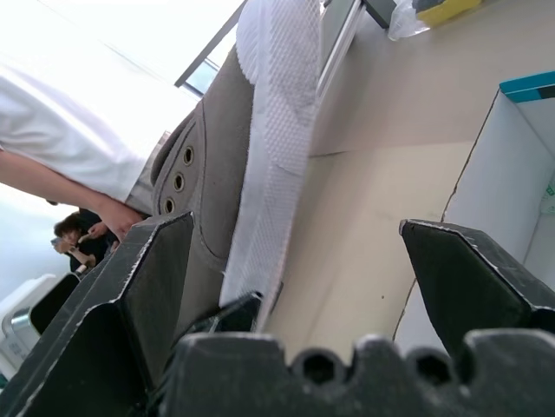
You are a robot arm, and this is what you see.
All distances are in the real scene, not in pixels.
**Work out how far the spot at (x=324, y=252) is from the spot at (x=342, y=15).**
343 millimeters.

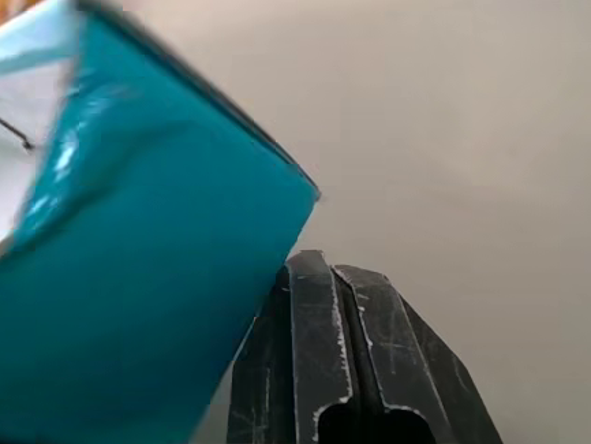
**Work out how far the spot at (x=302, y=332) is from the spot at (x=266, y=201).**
19 millimeters.

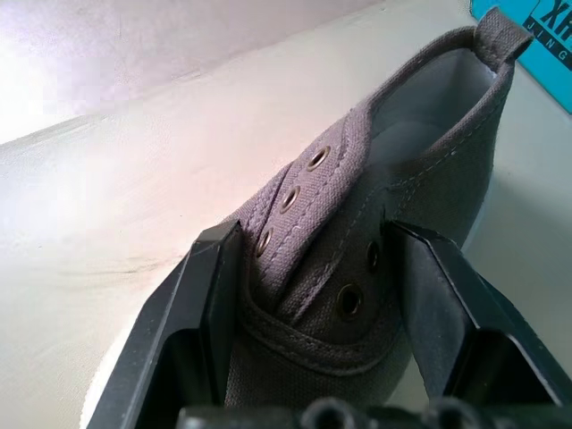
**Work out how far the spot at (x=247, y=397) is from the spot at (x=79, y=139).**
122 millimeters.

